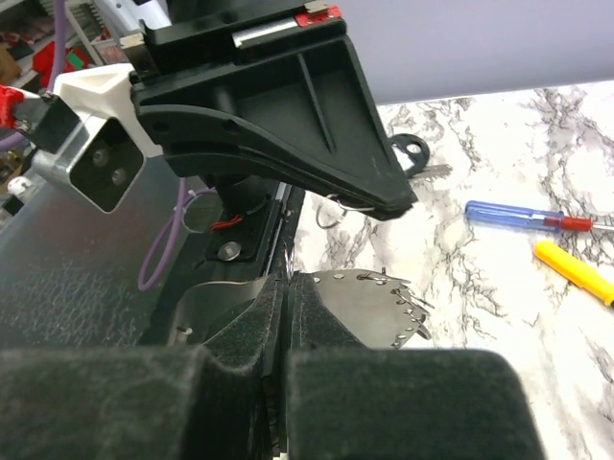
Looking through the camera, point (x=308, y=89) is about 7 in away.
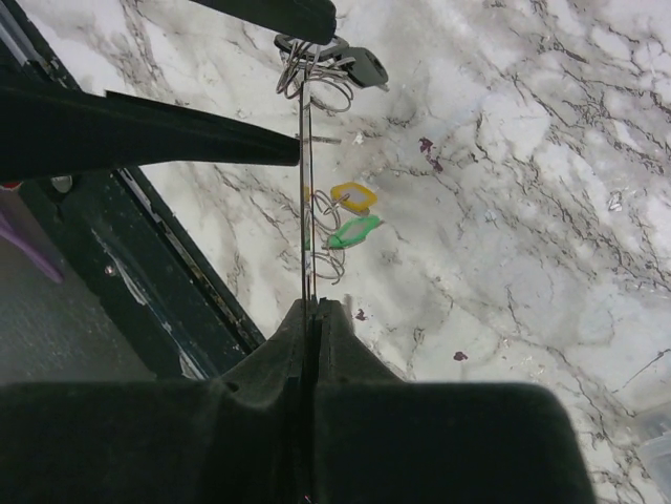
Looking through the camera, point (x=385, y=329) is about 12 in away.
